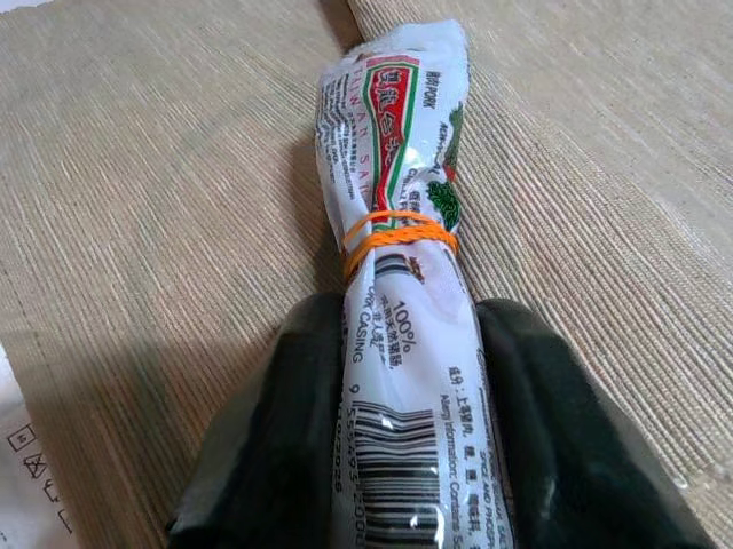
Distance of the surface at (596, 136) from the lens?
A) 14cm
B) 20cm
A)

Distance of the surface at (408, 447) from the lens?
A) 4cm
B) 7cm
B)

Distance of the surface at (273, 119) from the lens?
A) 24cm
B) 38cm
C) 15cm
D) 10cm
C)

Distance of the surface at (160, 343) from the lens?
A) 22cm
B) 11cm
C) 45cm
B)

